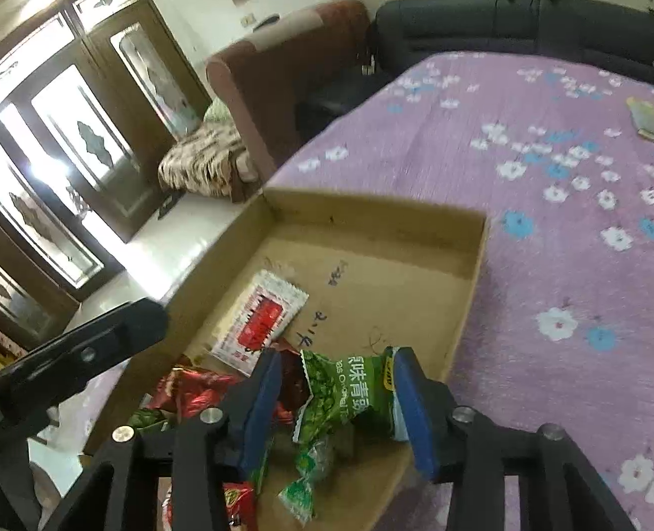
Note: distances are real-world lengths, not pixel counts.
Please give distance of pixel column 421, row 289 from pixel column 337, row 178. 0.16 m
Point to the purple flowered counter. column 590, row 216
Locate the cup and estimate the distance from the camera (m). This photo doesn't show any cup.
Let me know the depth of pixel column 173, row 366. 0.23 m
